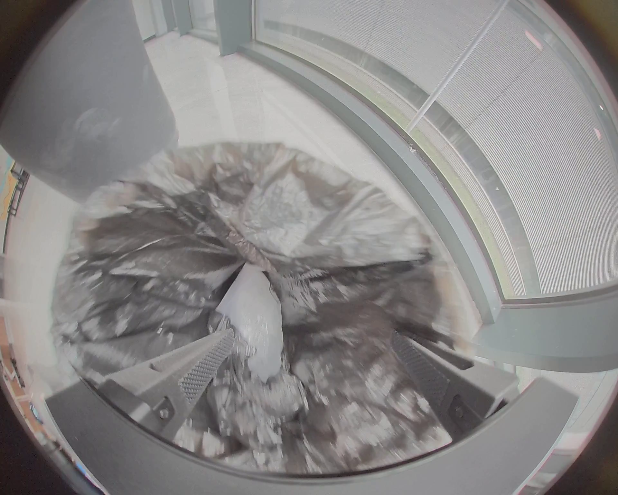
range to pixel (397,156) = 34.0 centimeters.
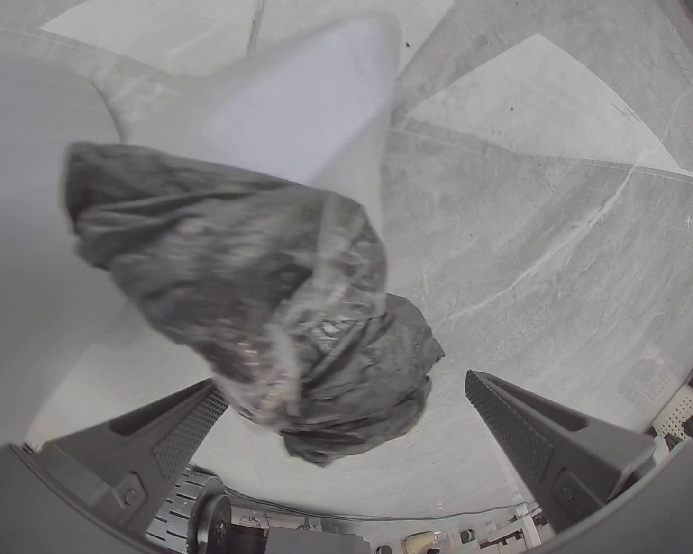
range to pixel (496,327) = 17.9 centimeters.
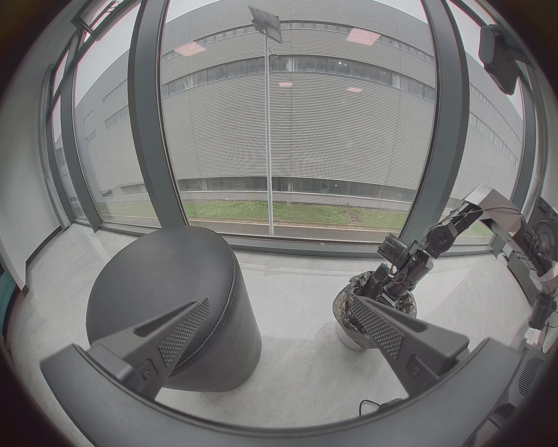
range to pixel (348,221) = 80.6 centimeters.
